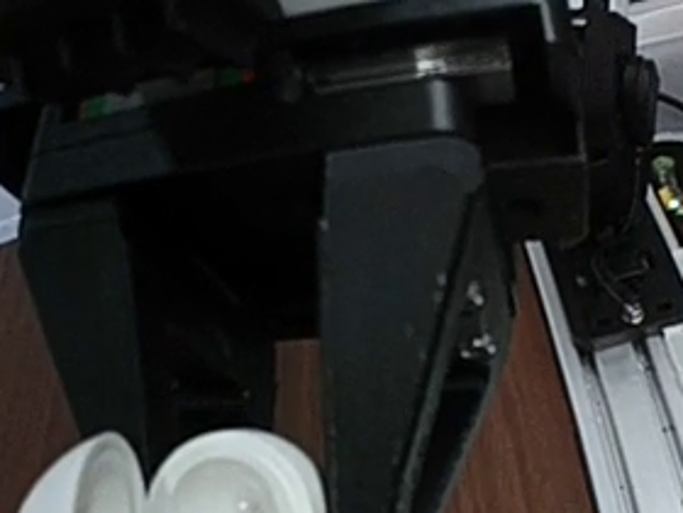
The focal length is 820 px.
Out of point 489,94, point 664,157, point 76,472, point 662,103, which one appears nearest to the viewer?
point 76,472

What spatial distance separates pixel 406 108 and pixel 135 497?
0.204ft

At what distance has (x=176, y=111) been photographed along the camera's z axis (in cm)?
11.9

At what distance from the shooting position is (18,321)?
58.9cm

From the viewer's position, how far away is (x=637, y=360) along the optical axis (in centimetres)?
41.6

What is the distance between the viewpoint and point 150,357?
0.113m

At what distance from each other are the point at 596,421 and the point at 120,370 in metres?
0.336

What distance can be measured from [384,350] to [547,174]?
0.140 feet

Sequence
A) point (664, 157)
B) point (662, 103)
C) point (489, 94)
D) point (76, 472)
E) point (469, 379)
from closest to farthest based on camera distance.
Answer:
point (76, 472)
point (489, 94)
point (469, 379)
point (664, 157)
point (662, 103)

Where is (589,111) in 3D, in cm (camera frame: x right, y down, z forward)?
(11.6, -6.9, 37.2)

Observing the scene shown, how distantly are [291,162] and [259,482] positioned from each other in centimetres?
4.3

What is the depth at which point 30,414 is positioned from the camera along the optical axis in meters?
0.520

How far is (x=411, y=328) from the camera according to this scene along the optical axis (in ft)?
0.335

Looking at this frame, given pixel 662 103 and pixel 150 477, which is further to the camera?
pixel 662 103

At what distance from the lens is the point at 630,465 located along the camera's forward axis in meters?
0.376

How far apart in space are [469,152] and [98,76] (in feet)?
0.158

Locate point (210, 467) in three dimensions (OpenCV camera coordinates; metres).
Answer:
(-0.017, 0.027, 0.102)

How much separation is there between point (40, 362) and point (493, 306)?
482 mm

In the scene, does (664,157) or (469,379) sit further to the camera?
(664,157)

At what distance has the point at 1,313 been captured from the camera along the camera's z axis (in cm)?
60.4

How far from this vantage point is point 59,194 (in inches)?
4.67

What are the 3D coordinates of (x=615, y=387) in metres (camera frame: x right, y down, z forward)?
(0.143, 0.065, 0.407)

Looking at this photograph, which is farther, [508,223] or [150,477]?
[508,223]
